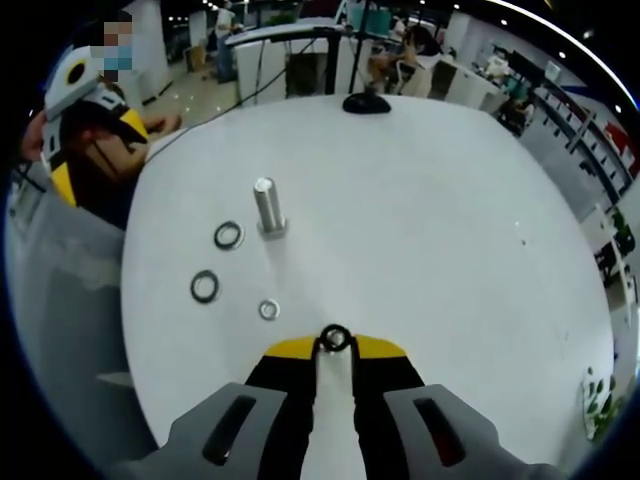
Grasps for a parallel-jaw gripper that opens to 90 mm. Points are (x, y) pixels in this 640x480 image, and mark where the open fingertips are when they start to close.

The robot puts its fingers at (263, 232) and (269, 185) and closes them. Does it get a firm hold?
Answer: Yes

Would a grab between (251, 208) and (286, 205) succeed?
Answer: Yes

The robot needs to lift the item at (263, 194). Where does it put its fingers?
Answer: [[252, 207], [285, 206]]

